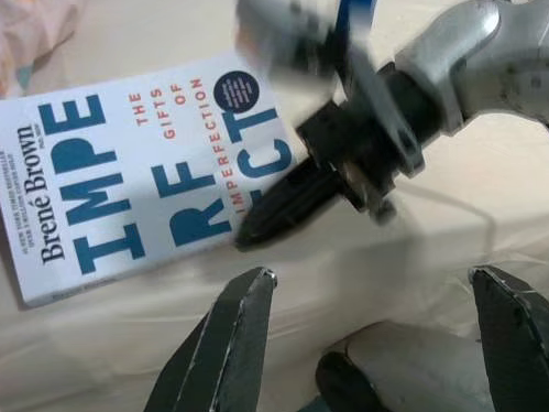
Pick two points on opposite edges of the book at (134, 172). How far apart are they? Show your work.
Physical span ≈ 19.2 cm
Edges: (0, 206), (285, 135)
Apparent span = √((285 - 0)² + (206 - 135)²) = 294 px
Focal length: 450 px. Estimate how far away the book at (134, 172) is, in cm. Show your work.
Depth = focal length · physical span / apparent span = 450 · 19.2 / 294 = 29.4 cm
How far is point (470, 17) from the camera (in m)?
0.25
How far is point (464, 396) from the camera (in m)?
0.32
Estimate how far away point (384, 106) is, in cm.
24.3
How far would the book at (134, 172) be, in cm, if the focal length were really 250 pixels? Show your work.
Depth = focal length · physical span / apparent span = 250 · 19.2 / 294 = 16.3 cm
